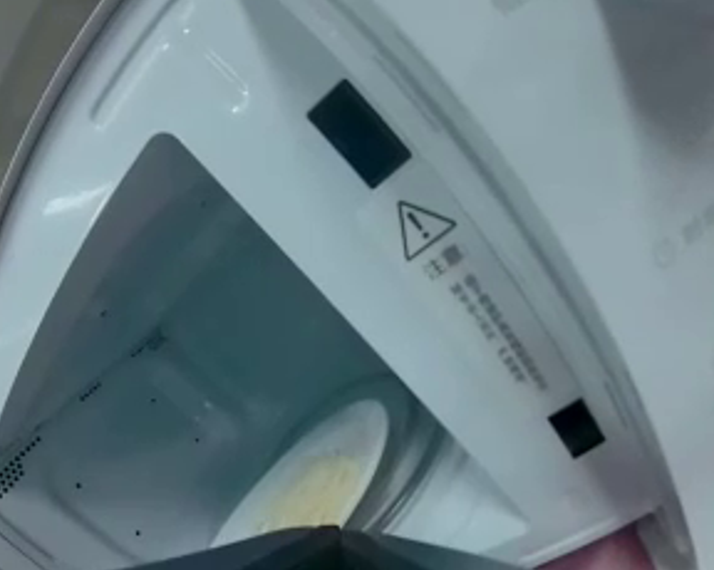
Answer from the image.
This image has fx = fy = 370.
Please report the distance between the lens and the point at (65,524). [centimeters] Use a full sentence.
The point at (65,524) sits 19.2 centimeters from the camera.

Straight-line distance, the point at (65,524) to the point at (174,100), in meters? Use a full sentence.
The real-world distance between the point at (65,524) and the point at (174,100) is approximately 0.293 meters.

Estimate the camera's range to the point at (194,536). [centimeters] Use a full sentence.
The distance from the camera to the point at (194,536) is 26.8 centimeters.

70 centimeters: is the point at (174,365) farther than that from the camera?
No

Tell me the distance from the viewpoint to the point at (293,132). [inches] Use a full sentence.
The estimated depth of the point at (293,132) from the camera is 3.1 inches.

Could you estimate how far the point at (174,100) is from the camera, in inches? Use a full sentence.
The z-distance from the camera to the point at (174,100) is 3.1 inches.

